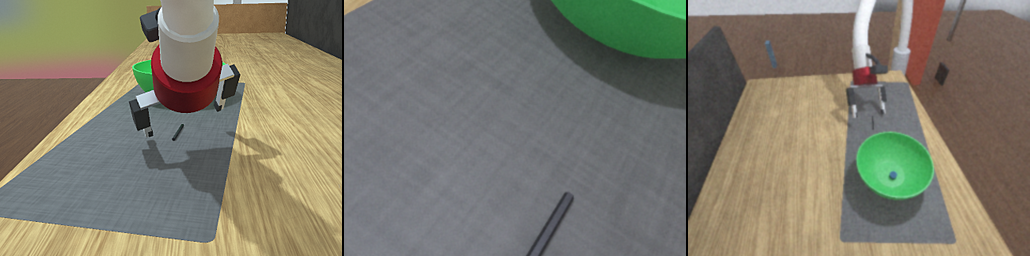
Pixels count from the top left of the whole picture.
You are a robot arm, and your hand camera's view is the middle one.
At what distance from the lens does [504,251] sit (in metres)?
0.160

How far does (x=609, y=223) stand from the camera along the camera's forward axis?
17.3cm

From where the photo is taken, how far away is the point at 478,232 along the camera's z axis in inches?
6.43

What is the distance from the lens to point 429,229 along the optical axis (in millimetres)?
162

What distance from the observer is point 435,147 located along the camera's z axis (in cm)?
18.3

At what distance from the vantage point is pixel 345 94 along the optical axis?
0.193 metres

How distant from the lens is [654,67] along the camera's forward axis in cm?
24.1
